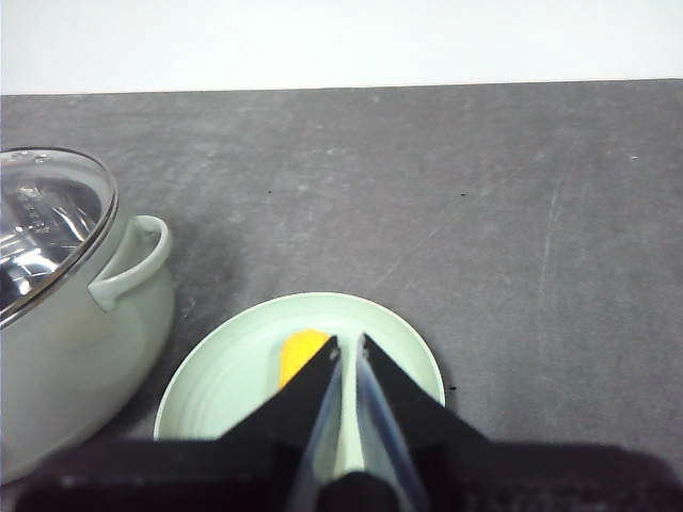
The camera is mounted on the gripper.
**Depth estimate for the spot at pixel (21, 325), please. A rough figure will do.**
Roughly 0.27 meters.

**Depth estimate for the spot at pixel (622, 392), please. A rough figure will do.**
Roughly 0.34 meters.

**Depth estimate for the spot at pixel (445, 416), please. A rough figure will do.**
Roughly 0.09 meters.

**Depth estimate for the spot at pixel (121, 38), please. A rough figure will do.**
Roughly 0.78 meters.

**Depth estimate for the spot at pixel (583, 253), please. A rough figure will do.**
Roughly 0.44 meters.

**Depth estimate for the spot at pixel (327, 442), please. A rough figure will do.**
Roughly 0.10 meters.

